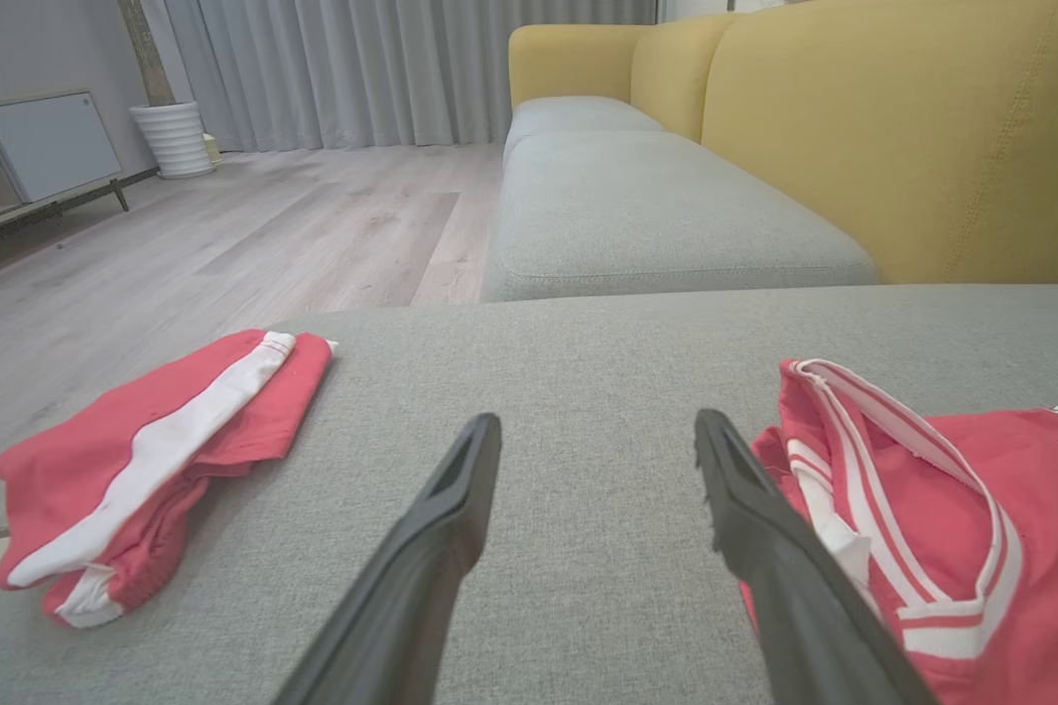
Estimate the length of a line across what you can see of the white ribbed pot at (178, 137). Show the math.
Actual size ≈ 28.1 cm
Opposite edges: (149, 146), (202, 131)
Size in pixels = √((202 - 149)² + (146 - 131)²) = 55 px
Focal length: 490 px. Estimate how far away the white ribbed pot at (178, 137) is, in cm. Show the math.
Distance from the camera = focal length × actual size / size in pixels = 490 × 28.1 / 55 = 250.3 cm
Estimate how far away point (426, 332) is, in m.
0.425
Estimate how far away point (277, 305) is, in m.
1.318
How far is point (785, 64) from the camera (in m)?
1.008
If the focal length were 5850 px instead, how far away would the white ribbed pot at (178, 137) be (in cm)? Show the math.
Distance from the camera = focal length × actual size / size in pixels = 5850 × 28.1 / 55 = 2988.8 cm
